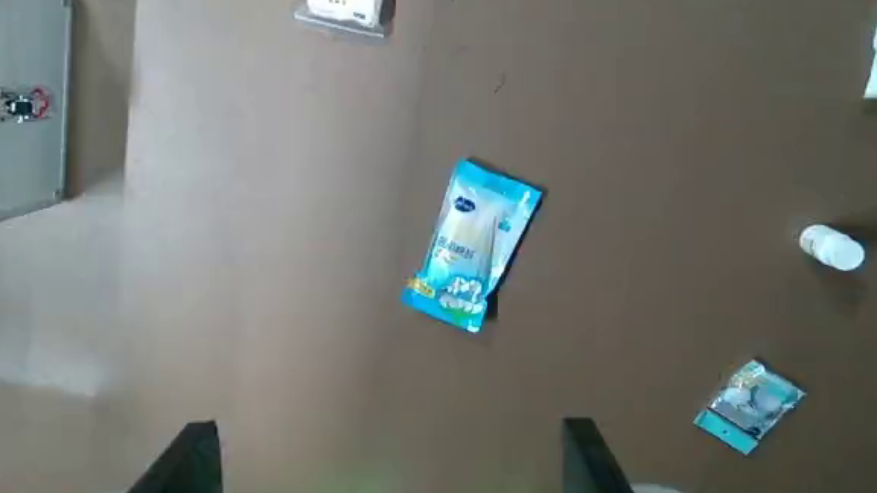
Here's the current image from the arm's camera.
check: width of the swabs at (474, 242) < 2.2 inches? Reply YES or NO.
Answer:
NO.
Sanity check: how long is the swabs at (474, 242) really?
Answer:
7.0 inches.
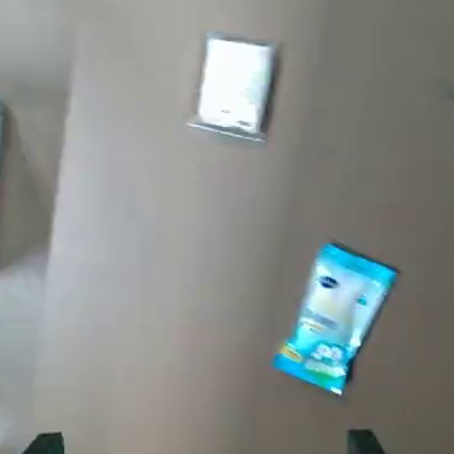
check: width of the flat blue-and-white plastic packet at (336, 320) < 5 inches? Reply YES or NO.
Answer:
YES.
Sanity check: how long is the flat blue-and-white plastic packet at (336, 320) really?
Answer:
7.0 inches.
